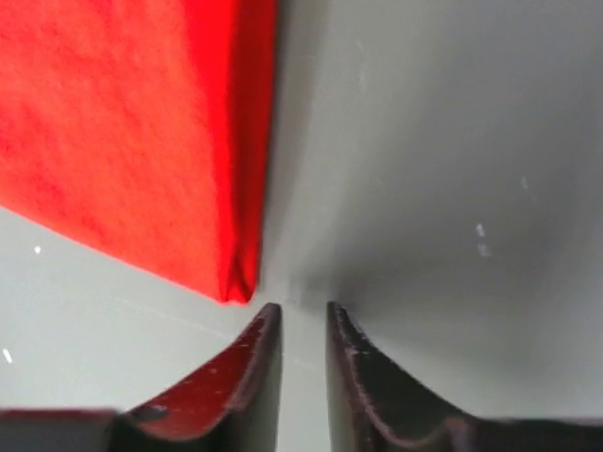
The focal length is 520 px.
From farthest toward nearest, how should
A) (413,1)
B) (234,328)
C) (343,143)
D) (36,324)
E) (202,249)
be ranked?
1. (36,324)
2. (234,328)
3. (202,249)
4. (343,143)
5. (413,1)

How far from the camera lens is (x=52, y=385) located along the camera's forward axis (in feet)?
0.842

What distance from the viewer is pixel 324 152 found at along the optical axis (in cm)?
13.1

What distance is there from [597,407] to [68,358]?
0.698 ft

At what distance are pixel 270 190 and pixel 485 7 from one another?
7.0 cm

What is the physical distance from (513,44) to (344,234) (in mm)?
61

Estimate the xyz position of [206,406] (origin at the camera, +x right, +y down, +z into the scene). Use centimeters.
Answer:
(-1.4, 2.7, 7.7)

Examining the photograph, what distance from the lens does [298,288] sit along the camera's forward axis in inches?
6.10

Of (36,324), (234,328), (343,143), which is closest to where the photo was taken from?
(343,143)

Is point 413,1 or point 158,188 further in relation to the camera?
point 158,188

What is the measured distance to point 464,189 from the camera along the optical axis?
11.8 cm

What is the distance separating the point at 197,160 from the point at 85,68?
40 mm

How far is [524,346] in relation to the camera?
0.424 ft

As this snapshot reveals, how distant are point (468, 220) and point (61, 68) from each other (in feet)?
0.373

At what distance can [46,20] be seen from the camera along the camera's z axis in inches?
5.38

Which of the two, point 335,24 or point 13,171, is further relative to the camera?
point 13,171

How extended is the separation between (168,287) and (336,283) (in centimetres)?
6.6

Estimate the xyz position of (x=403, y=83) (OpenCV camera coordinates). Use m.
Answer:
(0.023, -0.031, 0.114)

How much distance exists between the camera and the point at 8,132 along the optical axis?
161mm

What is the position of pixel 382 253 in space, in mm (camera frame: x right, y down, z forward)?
(21, 7, 136)

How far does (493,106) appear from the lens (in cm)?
10.8

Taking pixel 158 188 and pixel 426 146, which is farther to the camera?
pixel 158 188

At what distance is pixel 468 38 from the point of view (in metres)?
0.104
